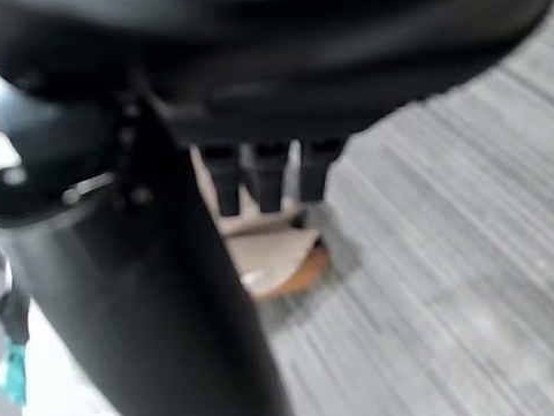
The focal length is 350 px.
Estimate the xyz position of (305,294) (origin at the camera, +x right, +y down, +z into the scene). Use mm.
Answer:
(92, 277, 1119)

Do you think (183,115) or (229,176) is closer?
(183,115)

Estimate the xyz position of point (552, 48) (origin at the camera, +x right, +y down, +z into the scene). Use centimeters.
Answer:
(45.5, -26.3, 58.1)

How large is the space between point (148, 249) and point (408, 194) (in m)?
0.83

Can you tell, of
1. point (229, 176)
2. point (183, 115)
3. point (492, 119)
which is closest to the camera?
point (183, 115)

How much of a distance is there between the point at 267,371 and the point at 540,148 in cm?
70.5

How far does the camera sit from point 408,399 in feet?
2.85

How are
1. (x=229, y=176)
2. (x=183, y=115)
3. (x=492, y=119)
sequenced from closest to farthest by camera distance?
(x=183, y=115)
(x=229, y=176)
(x=492, y=119)

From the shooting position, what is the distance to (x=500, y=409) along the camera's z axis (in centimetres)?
70.0

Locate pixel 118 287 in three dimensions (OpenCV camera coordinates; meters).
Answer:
(-0.029, 0.014, 0.063)

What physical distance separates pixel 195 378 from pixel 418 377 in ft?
3.02

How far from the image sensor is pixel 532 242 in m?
0.63

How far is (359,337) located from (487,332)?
33.9 centimetres

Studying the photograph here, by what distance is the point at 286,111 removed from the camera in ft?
0.22

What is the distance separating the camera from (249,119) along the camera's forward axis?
6.8 centimetres

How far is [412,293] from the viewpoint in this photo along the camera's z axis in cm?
83.9

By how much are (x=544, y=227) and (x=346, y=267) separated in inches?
18.07

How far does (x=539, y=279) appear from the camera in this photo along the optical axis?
630 millimetres

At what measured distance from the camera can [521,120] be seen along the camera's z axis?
0.63 meters

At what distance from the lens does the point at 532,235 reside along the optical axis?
0.63 m

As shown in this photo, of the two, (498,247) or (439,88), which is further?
(498,247)

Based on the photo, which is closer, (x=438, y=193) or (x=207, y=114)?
(x=207, y=114)

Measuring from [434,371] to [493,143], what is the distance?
0.52m
